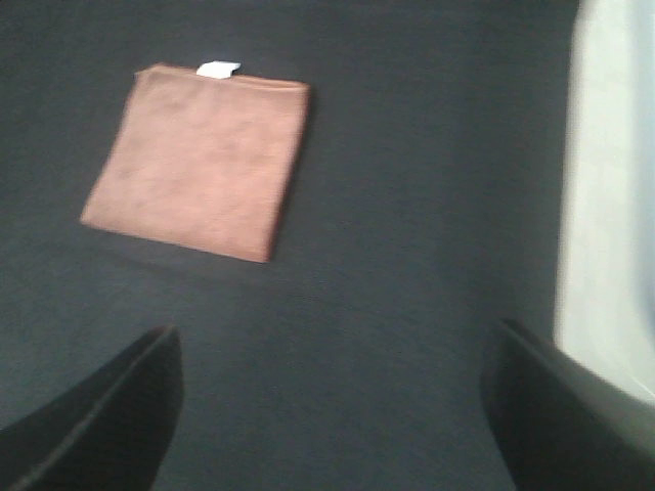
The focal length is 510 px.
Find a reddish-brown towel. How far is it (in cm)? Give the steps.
Position in the image: (194, 178)
Edge pixels: (176, 244), (212, 77)
Size in pixels = √((212 - 176)² + (244 - 77)²) = 171 px
Actual size ≈ 15.9 cm
Depth = focal length · actual size / size in pixels = 510 · 15.9 / 171 = 47.4 cm
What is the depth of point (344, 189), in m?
0.440
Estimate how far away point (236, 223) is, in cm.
43.3
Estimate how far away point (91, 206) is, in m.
0.475
